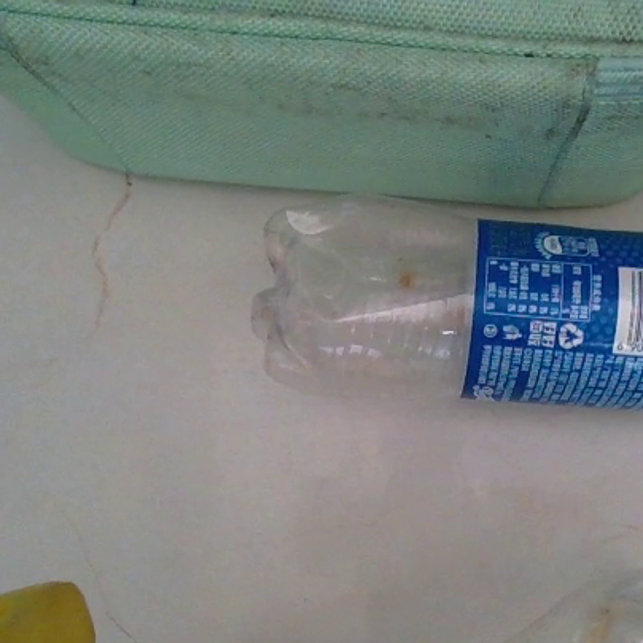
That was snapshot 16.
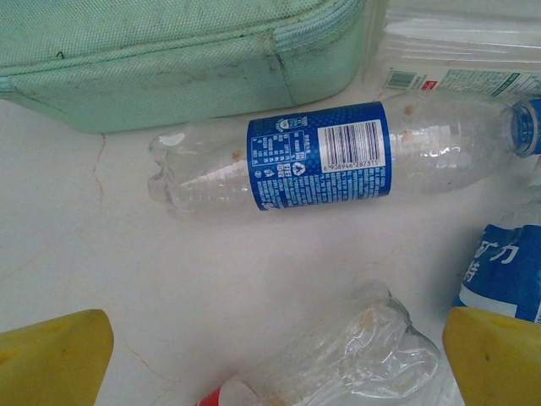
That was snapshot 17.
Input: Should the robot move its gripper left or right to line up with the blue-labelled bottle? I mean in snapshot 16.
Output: right
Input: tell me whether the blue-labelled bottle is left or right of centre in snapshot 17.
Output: right
